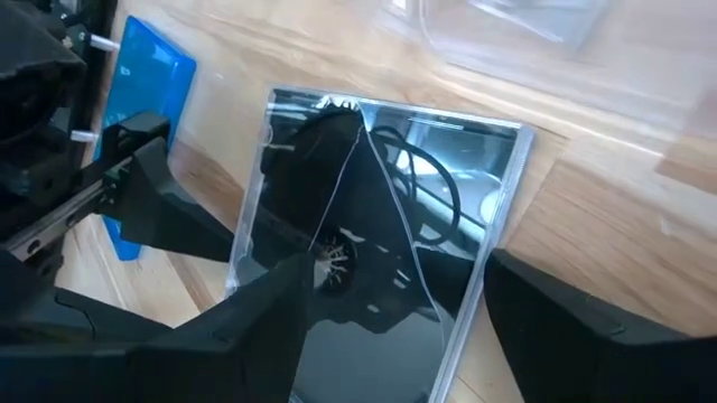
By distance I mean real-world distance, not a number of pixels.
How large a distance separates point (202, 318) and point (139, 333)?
102mm

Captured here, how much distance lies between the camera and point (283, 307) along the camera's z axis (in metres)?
0.077

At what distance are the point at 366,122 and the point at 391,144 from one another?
1.6 centimetres

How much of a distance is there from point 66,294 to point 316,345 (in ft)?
0.318

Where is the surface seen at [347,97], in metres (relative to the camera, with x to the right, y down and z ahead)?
(-0.007, -0.045, 0.154)

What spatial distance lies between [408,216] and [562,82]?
0.203ft

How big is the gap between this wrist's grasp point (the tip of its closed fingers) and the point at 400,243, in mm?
20

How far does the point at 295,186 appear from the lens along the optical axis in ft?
0.559

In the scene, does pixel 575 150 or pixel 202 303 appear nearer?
pixel 575 150

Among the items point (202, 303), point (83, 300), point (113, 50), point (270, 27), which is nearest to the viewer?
point (83, 300)

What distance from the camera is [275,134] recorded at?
0.184 meters

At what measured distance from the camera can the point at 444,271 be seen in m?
0.117

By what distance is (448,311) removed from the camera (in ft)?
0.382

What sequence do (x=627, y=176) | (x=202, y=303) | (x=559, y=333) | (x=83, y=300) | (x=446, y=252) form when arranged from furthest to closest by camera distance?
(x=202, y=303) > (x=83, y=300) > (x=446, y=252) > (x=627, y=176) > (x=559, y=333)

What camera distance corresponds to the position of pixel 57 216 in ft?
0.515

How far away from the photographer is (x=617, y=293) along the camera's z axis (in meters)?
0.092

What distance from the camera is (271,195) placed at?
182 millimetres

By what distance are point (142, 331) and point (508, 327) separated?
13.7 cm

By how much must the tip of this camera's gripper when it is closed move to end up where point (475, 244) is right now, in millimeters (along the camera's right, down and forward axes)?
(23, -6, 2)

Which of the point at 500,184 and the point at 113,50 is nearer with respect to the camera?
the point at 500,184

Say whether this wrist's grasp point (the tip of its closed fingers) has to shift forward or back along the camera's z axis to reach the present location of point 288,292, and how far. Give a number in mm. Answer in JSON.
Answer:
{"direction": "back", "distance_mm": 30}

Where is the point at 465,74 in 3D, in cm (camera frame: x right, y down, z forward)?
(3.4, -4.4, 12.3)

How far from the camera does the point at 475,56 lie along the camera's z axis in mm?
122

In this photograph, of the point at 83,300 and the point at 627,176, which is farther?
the point at 83,300

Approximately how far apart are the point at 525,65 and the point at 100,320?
17.5cm

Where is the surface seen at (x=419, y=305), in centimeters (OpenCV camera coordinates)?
(1.8, 3.4, 12.3)

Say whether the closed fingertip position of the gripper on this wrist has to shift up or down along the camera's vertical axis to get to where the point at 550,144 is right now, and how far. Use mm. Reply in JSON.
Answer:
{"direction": "up", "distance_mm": 36}
